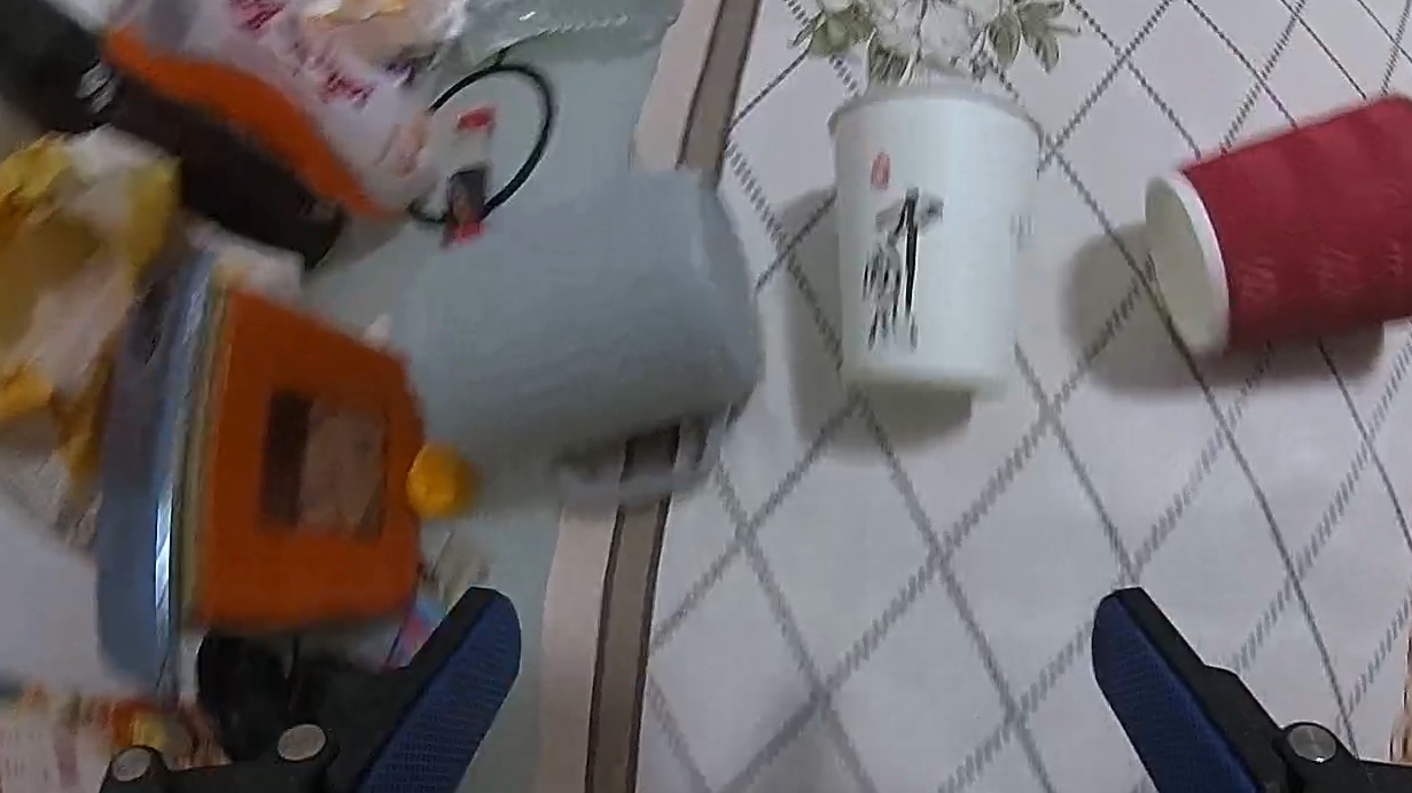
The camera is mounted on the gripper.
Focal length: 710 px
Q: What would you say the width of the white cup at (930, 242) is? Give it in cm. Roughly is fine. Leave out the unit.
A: 6
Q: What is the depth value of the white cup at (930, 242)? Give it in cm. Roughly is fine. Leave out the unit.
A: 20
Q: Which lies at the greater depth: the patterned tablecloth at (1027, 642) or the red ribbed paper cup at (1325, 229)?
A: patterned tablecloth
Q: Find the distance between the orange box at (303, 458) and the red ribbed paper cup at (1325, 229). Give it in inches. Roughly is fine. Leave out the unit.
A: 14
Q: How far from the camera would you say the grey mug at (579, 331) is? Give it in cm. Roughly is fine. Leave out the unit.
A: 19
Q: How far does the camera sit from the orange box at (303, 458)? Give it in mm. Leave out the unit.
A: 212
